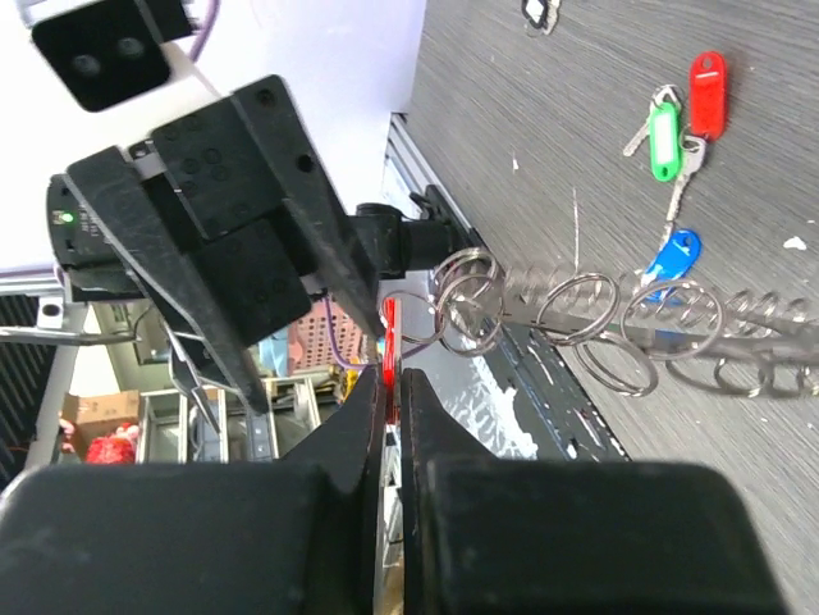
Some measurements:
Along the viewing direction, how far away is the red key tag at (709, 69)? Roughly 27.8 cm.
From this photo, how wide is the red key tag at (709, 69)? Around 2.0 cm across.
